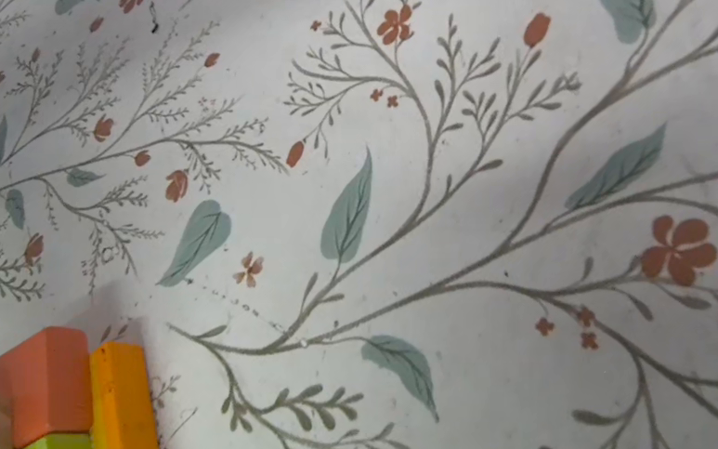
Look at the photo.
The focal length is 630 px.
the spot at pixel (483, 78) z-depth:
176 millimetres
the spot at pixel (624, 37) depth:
157 millimetres
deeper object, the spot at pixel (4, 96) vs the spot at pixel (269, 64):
The spot at pixel (4, 96)
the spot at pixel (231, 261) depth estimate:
209 millimetres
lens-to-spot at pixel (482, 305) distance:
161 millimetres
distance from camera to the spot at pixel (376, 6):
203 millimetres
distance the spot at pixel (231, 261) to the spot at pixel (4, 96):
180 millimetres
